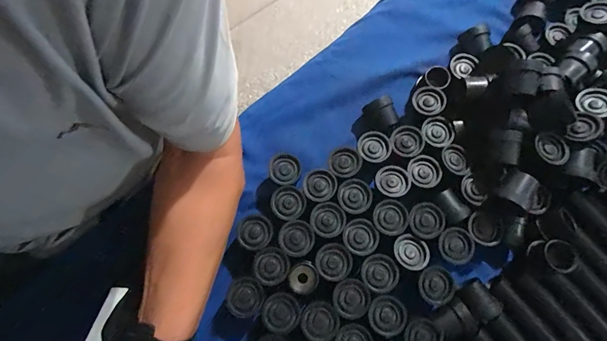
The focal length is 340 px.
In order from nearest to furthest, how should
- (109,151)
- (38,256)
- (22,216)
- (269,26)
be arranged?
(109,151)
(22,216)
(38,256)
(269,26)

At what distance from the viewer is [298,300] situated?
0.321 metres

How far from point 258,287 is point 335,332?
8.2 centimetres

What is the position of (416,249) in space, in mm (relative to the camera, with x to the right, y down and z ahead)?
(111, 78, 336)

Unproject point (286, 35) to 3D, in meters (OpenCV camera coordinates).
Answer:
(-0.064, -0.522, 1.319)

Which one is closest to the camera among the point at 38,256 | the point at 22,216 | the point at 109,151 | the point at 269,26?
the point at 109,151

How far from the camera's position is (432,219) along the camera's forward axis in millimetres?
344

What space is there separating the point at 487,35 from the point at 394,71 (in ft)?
0.377

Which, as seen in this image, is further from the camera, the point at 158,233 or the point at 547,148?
the point at 547,148

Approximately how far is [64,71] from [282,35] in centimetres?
124.7

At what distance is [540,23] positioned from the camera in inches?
16.61

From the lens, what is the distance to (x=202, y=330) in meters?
0.333

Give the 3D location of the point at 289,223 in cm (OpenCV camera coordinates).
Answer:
(-1.4, 5.3, 34.1)

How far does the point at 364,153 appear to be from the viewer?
1.197 feet

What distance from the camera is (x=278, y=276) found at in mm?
327

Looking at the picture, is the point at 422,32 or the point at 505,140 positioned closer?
the point at 505,140

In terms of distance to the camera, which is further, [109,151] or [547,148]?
[547,148]

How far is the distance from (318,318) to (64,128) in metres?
0.261

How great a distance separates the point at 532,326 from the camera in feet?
1.079

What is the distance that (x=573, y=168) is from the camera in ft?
1.082

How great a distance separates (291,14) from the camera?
1354mm

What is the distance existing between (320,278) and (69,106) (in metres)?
0.245

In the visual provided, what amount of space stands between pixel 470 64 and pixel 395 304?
0.933 feet
